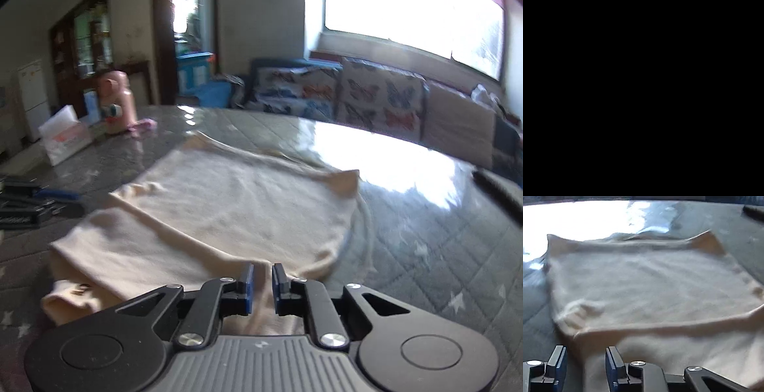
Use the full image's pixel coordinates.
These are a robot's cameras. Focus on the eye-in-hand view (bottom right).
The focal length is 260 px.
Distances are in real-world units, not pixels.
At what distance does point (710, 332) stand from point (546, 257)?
22.2 centimetres

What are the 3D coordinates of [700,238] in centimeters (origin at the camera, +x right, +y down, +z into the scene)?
(10.0, -9.3, 43.4)

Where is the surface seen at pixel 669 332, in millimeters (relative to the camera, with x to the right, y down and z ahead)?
(23, 34, 233)

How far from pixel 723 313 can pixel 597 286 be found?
5.96 inches

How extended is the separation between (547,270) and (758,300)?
0.924 feet

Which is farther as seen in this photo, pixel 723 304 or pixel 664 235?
pixel 664 235

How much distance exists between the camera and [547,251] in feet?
1.07

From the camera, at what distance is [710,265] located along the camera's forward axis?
388 mm

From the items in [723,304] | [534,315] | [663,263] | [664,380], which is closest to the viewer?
[664,380]

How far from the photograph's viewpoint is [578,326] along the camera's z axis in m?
0.23

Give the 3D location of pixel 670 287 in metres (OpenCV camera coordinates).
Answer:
(0.034, -0.009, 0.325)

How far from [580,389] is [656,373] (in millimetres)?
115

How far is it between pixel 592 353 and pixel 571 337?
0.03 metres

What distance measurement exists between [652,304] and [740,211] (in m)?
0.55

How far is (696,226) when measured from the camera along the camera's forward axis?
51.5cm

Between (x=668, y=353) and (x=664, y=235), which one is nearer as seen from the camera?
(x=668, y=353)

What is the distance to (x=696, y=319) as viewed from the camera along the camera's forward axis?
0.923 ft

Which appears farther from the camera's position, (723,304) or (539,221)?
(539,221)

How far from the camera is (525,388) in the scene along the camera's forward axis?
0.07 meters

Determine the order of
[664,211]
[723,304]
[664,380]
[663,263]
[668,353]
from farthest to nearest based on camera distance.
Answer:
[664,211]
[663,263]
[723,304]
[668,353]
[664,380]

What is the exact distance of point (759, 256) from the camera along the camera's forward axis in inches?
17.77

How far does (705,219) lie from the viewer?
0.56 metres

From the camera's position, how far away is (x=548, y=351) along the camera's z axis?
0.21 m
